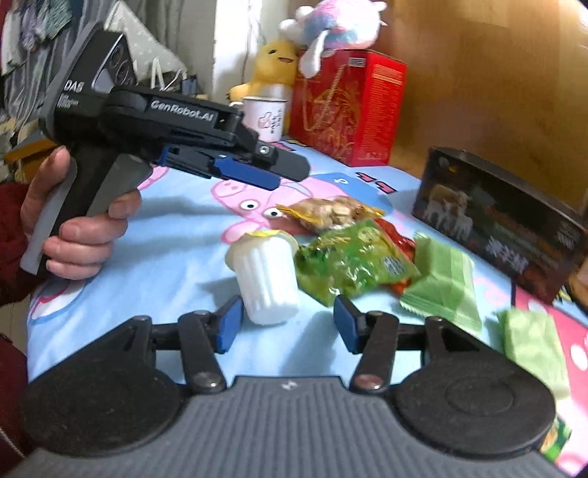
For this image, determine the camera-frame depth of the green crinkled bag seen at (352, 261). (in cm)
I'd say 18.9 cm.
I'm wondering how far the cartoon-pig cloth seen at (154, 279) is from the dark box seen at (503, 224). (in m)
Close to 0.308 m.
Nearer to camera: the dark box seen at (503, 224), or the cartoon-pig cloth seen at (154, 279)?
The cartoon-pig cloth is nearer the lens.
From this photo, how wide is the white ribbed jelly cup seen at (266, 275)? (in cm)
Roughly 3.0 cm.
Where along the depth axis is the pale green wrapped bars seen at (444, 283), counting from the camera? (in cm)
16.1 cm, roughly.
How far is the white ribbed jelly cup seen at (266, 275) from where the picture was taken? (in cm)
Its depth is about 13.0 cm.
